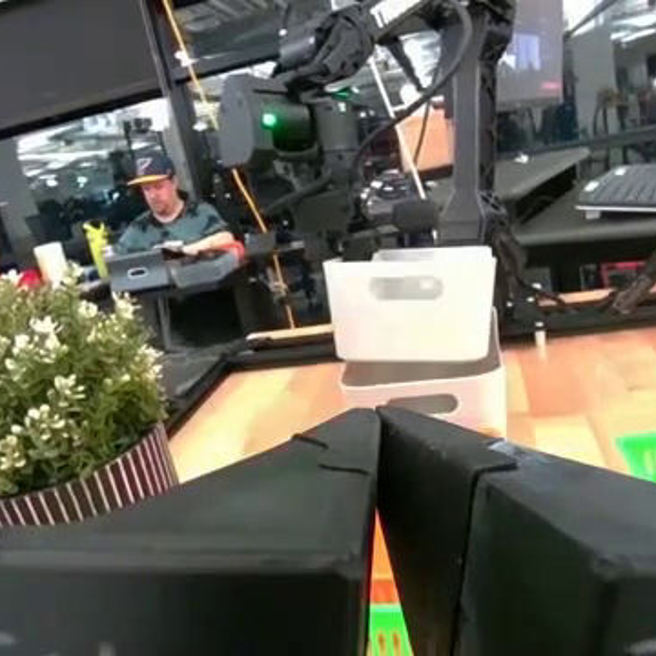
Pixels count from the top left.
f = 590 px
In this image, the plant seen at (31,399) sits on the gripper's left.
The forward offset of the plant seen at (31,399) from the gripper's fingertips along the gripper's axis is 8 inches.
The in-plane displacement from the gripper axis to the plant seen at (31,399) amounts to 7 inches left and 4 inches down.
